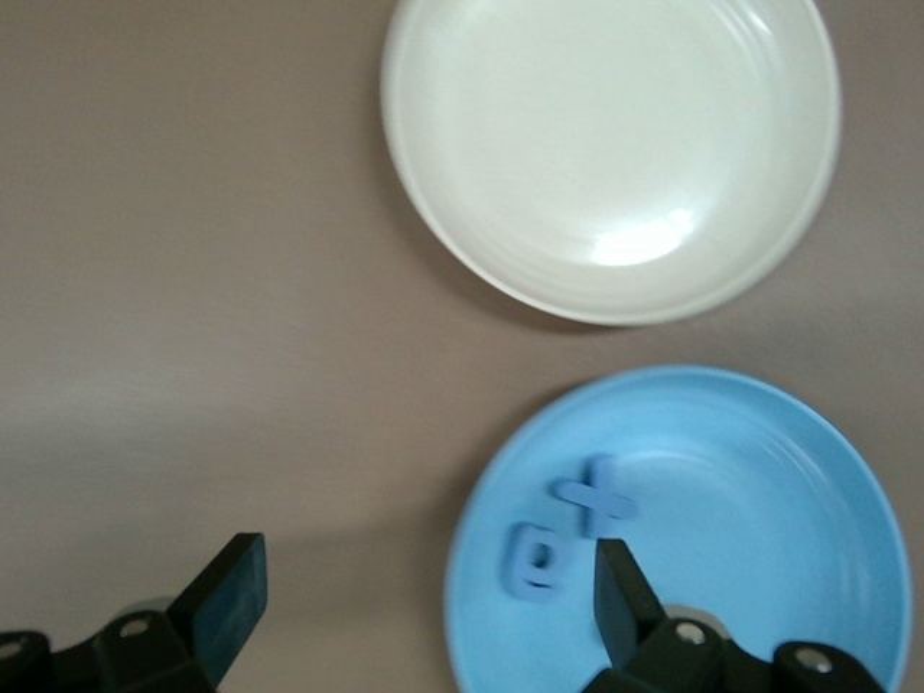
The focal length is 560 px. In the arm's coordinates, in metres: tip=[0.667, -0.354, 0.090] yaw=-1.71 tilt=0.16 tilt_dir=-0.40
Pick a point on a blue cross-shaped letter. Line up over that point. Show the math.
Blue cross-shaped letter: pixel (598, 497)
Where the gripper would land: (436, 501)
Gap right in the picture ≈ 0.072 m
Gap up in the picture ≈ 0.002 m
Picture right, in the arm's axes = (cos(yaw), sin(yaw)) = (cos(-1.71), sin(-1.71)) = (-0.139, -0.990)
Picture up, in the arm's axes = (-sin(yaw), cos(yaw)) = (0.990, -0.139)
Move = gap right * picture right + gap up * picture up = 0.072 * (-0.139, -0.990) + 0.002 * (0.990, -0.139) = (-0.008, -0.072) m
Target = tip + move = (0.667, -0.354) + (-0.008, -0.072) = (0.659, -0.426) m
Length of the move = sqrt((-0.008)^2 + (-0.072)^2) = 0.072 m
Lined up before the move (within 0.02 m)? 0.072 >= 0.02, so no
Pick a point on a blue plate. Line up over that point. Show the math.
Blue plate: pixel (755, 520)
Where the gripper would land: (436, 501)
Gap right in the picture ≈ 0.146 m
Gap up in the picture ≈ -0.011 m
Picture right, in the arm's axes = (cos(yaw), sin(yaw)) = (cos(-1.71), sin(-1.71)) = (-0.139, -0.990)
Picture up, in the arm's axes = (-sin(yaw), cos(yaw)) = (0.990, -0.139)
Move = gap right * picture right + gap up * picture up = 0.146 * (-0.139, -0.990) + (-0.011) * (0.990, -0.139) = (-0.031, -0.143) m
Target = tip + move = (0.667, -0.354) + (-0.031, -0.143) = (0.636, -0.497) m
Length of the move = sqrt((-0.031)^2 + (-0.143)^2) = 0.146 m
Lined up before the move (within 0.02 m)? 0.146 >= 0.02, so no
